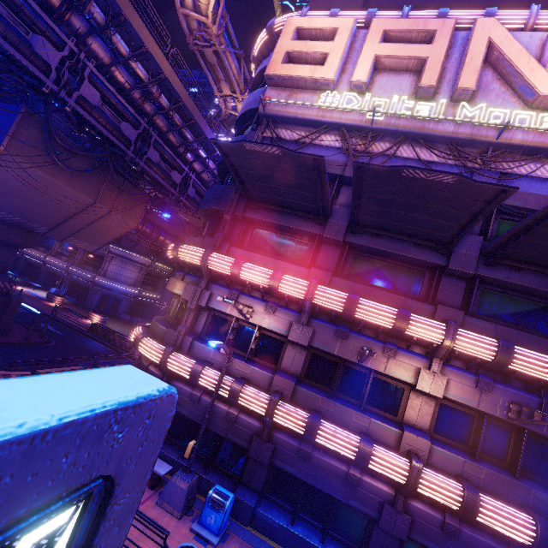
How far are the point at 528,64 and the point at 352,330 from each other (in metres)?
11.6

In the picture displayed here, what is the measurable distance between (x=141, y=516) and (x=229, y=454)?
455 cm

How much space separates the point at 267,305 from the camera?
11.9m

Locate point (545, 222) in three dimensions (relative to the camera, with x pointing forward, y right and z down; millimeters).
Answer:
(7336, 7279, -1387)

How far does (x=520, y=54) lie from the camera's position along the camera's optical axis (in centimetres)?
1010

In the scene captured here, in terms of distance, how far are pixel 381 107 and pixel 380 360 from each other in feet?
34.5

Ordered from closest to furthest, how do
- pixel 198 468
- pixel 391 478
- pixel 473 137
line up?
pixel 391 478 < pixel 473 137 < pixel 198 468

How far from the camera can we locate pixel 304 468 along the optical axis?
1026 cm

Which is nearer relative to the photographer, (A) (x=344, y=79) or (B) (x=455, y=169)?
(B) (x=455, y=169)

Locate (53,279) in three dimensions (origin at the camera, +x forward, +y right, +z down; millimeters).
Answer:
(39406, -31710, 800)

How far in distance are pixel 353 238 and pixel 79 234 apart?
21.3 metres

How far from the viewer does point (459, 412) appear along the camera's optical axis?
33.1 ft

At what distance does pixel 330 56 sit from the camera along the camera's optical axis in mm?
12172

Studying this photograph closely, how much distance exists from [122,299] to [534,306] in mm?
41626

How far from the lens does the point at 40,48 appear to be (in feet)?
39.2

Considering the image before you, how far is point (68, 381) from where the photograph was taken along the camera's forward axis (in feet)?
2.99

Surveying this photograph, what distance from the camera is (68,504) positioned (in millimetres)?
851

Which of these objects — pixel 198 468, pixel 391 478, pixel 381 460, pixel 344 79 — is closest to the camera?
pixel 381 460

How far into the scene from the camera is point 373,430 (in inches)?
394

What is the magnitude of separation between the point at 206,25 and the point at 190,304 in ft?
61.9

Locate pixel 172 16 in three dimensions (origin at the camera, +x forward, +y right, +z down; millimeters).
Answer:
(67750, -25089, -63621)

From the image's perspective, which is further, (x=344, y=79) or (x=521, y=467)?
(x=344, y=79)

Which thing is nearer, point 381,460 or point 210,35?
point 381,460
